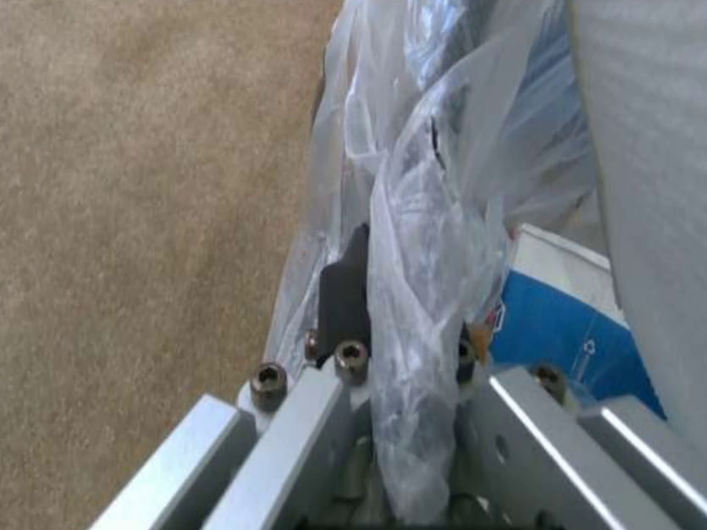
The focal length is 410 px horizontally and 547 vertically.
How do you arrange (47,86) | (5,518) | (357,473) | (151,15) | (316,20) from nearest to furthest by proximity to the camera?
(357,473)
(5,518)
(47,86)
(151,15)
(316,20)

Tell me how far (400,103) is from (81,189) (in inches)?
17.13

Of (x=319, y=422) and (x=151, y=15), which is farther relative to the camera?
(x=151, y=15)

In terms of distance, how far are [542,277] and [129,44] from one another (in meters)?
0.552

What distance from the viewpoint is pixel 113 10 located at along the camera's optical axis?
0.555 m

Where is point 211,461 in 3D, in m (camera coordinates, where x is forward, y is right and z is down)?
(0.074, -0.025, 0.026)

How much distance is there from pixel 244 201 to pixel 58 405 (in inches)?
9.34

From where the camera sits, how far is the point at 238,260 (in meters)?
0.451

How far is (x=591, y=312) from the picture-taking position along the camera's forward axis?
0.720 ft

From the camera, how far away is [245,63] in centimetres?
58.0

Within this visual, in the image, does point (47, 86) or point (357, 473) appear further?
point (47, 86)

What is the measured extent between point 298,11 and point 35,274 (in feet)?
1.538

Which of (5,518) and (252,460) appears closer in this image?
(252,460)

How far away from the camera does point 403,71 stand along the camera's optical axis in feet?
0.419

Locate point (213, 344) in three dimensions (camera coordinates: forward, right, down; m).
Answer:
(0.405, -0.137, 0.059)

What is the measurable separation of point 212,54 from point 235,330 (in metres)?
0.319

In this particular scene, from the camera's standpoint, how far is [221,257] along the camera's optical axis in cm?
44.6

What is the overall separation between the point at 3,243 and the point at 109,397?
6.47 inches

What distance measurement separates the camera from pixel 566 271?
22.8 cm

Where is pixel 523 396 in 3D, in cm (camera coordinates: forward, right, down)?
(8.5, 3.4, 2.0)

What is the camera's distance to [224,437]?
0.078m

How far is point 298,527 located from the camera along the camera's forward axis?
2.76 inches

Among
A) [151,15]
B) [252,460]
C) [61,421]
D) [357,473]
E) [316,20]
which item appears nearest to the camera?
[252,460]
